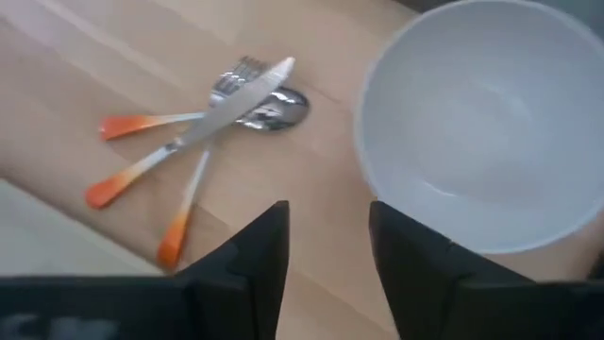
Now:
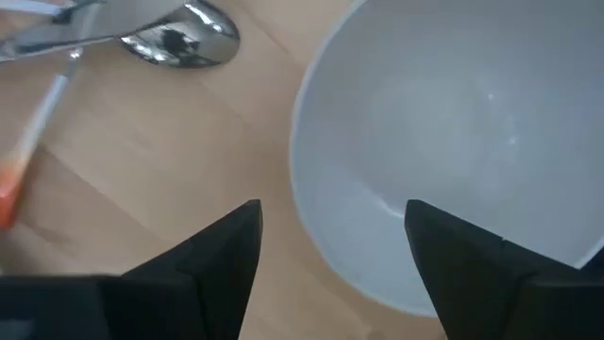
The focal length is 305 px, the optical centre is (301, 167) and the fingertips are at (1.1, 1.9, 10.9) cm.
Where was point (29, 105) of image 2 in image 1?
[187, 176]
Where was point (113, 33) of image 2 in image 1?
[233, 118]
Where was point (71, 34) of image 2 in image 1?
[208, 127]
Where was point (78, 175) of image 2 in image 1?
[218, 218]
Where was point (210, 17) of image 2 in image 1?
[287, 95]
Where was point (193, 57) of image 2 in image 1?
[277, 122]
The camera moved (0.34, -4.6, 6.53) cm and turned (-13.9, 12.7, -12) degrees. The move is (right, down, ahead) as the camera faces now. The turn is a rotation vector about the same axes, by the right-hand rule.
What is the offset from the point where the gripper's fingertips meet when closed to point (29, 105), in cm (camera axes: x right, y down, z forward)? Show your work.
Match in image 1: (187, 176)
Lens distortion: small
Without the rotation = (187, 176) rotated by (13.9, -12.7, 12) degrees = (105, 62)
Parallax in x = 105 - 29 = 76 px
Pixels from centre = 105 - 301 = -196 px
Depth = (focal length * move right - pixels from centre * move ahead) / parallax = (305 * 0.34 - (-196) * 6.53) / 76 = (103.7 - (-1279.88)) / 76 = 1383.58 / 76 = 18.2 cm
Right of the camera: about -16.4 cm
Down from the camera: about -3.8 cm
Offset = (right, down, depth) - fingertips = (-16.4, -3.8, 18.2) - (1.1, 1.9, 10.9) = (-17.5, -5.7, 7.3) cm
Between the fingers? no
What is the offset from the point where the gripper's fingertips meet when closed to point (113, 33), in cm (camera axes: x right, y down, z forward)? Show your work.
Match in image 1: (233, 118)
Lens distortion: small
Without the rotation = (233, 118) rotated by (13.9, -12.7, 12) degrees = (171, 7)
Parallax in x = 171 - 113 = 58 px
Pixels from centre = 171 - 301 = -130 px
Depth = (focal length * move right - pixels from centre * move ahead) / parallax = (305 * 0.34 - (-130) * 6.53) / 58 = (103.7 - (-848.9)) / 58 = 952.6 / 58 = 16.4 cm
Right of the camera = (x - centre x) * depth / focal length = (113 - 301) * 16.4 / 305 = -10.1 cm
Down from the camera = (y - centre y) * depth / focal length = (33 - 167) * 16.4 / 305 = -7.2 cm
Offset = (right, down, depth) - fingertips = (-10.1, -7.2, 16.4) - (1.1, 1.9, 10.9) = (-11.2, -9.1, 5.5) cm
Between the fingers? no
